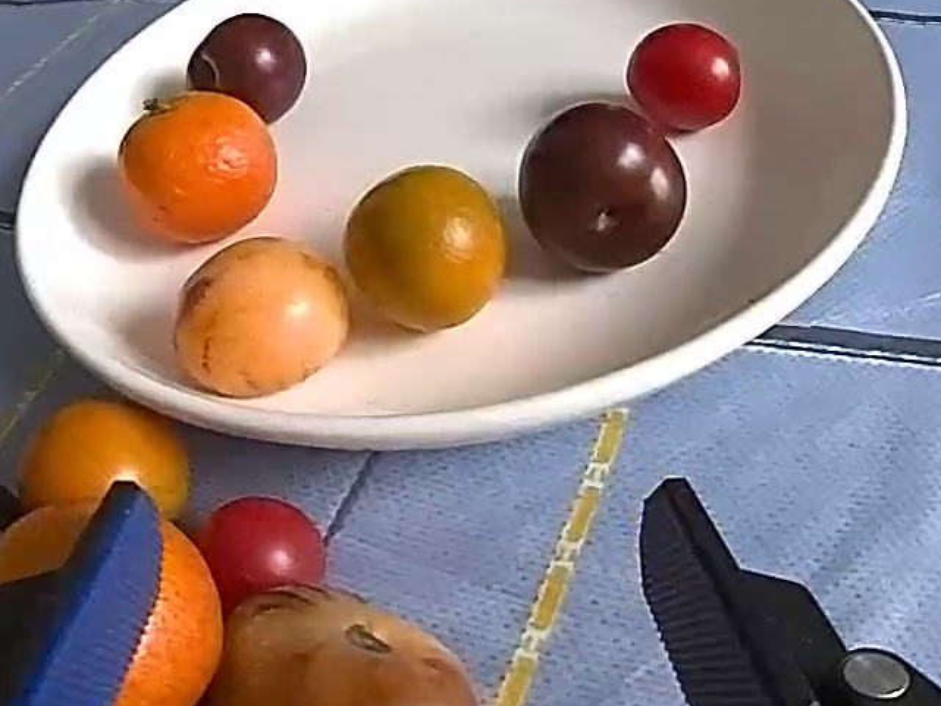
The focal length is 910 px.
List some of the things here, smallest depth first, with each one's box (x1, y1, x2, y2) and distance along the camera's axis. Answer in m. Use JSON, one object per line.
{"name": "red cherry tomato", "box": [194, 496, 326, 609], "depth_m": 0.169}
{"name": "orange fruit", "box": [16, 398, 189, 518], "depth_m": 0.181}
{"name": "brown round fruit", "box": [173, 238, 349, 398], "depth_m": 0.195}
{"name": "orange fruit", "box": [344, 164, 506, 332], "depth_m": 0.198}
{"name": "dark purple plum", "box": [518, 101, 686, 273], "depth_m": 0.201}
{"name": "orange fruit", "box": [117, 92, 277, 244], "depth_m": 0.242}
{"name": "red cherry tomato", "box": [627, 22, 741, 134], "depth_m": 0.242}

